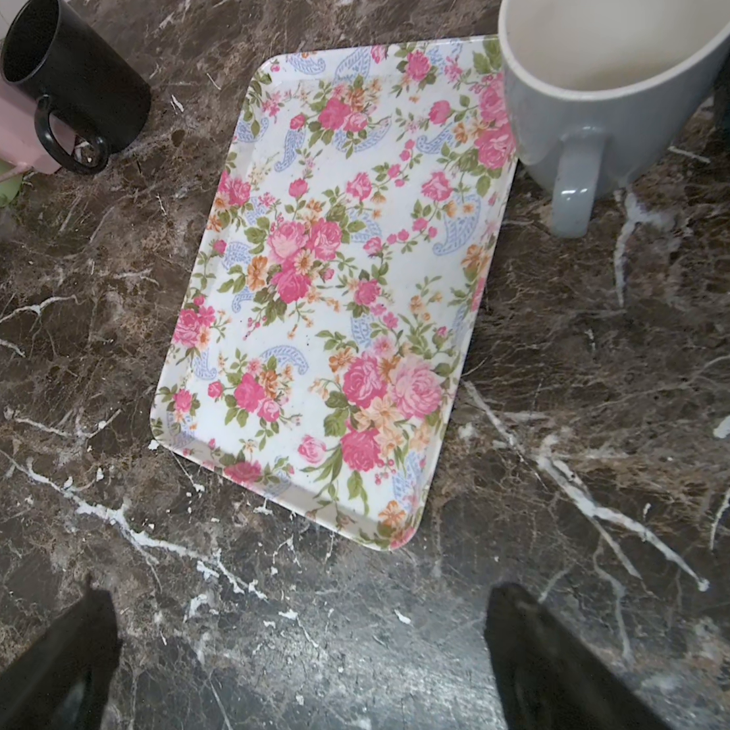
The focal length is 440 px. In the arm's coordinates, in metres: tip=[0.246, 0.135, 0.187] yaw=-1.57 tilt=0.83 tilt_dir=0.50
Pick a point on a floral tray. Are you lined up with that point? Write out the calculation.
Floral tray: pixel (342, 260)
Going straight down, the gripper lands at: (447, 525)
Gap right in the picture ~ -0.056 m
Gap up in the picture ~ 0.158 m
Picture right, in the arm's axes = (cos(yaw), sin(yaw)) = (cos(-1.57), sin(-1.57)) = (0.001, -1.000)
Picture up, in the arm's axes = (-sin(yaw), cos(yaw)) = (1.000, 0.001)
Move = gap right * picture right + gap up * picture up = -0.056 * (0.001, -1.000) + 0.158 * (1.000, 0.001) = (0.158, 0.056) m
Target = tip + move = (0.246, 0.135) + (0.158, 0.056) = (0.404, 0.191) m
Distance to move = sqrt(0.158**2 + 0.056**2) = 0.168 m
Lined up (within 0.02 m)? 0.168 >= 0.02, so no
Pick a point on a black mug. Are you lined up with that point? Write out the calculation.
Black mug: pixel (62, 63)
Going straight down, the gripper lands at: (447, 525)
Gap right in the picture ~ -0.260 m
Gap up in the picture ~ 0.328 m
Picture right, in the arm's axes = (cos(yaw), sin(yaw)) = (cos(-1.57), sin(-1.57)) = (0.001, -1.000)
Picture up, in the arm's axes = (-sin(yaw), cos(yaw)) = (1.000, 0.001)
Move = gap right * picture right + gap up * picture up = -0.260 * (0.001, -1.000) + 0.328 * (1.000, 0.001) = (0.328, 0.260) m
Target = tip + move = (0.246, 0.135) + (0.328, 0.260) = (0.574, 0.395) m
Distance to move = sqrt(0.328**2 + 0.260**2) = 0.419 m
Lined up (within 0.02 m)? 0.419 >= 0.02, so no
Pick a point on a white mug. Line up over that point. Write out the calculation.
White mug: pixel (615, 39)
Going straight down, the gripper lands at: (447, 525)
Gap right in the picture ~ 0.100 m
Gap up in the picture ~ 0.205 m
Picture right, in the arm's axes = (cos(yaw), sin(yaw)) = (cos(-1.57), sin(-1.57)) = (0.001, -1.000)
Picture up, in the arm's axes = (-sin(yaw), cos(yaw)) = (1.000, 0.001)
Move = gap right * picture right + gap up * picture up = 0.100 * (0.001, -1.000) + 0.205 * (1.000, 0.001) = (0.205, -0.100) m
Target = tip + move = (0.246, 0.135) + (0.205, -0.100) = (0.451, 0.035) m
Distance to move = sqrt(0.205**2 + (-0.100)**2) = 0.228 m
Lined up to begin with (within 0.02 m)? 0.228 >= 0.02, so no
